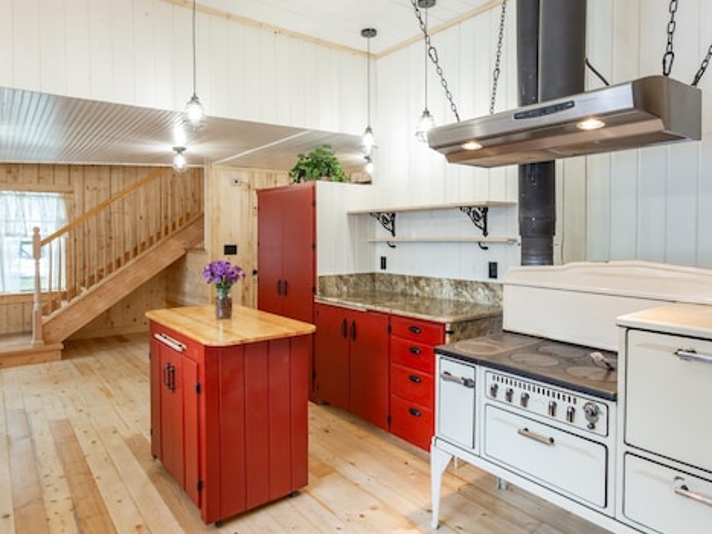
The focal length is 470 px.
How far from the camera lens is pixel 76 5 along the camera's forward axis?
285 cm

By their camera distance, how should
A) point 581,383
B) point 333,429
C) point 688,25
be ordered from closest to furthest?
point 581,383
point 688,25
point 333,429

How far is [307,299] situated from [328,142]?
1603mm

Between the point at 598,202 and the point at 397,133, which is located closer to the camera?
the point at 598,202

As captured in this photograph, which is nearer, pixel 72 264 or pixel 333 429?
pixel 333 429

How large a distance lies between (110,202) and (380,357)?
15.5 feet

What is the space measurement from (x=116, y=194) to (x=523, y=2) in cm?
605

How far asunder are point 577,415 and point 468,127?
1249 mm

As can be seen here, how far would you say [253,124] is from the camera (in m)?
3.79

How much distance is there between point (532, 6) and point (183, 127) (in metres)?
2.73

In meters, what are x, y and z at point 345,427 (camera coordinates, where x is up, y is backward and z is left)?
(-1.21, -3.63, 0.09)

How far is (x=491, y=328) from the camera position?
327cm

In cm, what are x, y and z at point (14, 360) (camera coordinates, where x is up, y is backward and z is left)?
(-107, -525, 390)

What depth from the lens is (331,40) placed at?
3975 mm

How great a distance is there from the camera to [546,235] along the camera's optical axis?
8.73ft

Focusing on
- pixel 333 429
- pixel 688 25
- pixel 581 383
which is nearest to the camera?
pixel 581 383

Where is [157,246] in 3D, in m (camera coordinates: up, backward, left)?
(0.30, -6.61, 2.83)

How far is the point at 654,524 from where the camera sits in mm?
1709

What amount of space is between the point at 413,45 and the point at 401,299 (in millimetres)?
2140

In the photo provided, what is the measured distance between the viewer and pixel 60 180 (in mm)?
6488

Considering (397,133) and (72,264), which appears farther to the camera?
(72,264)

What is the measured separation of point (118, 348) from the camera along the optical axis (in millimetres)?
6136

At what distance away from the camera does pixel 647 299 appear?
2.21m
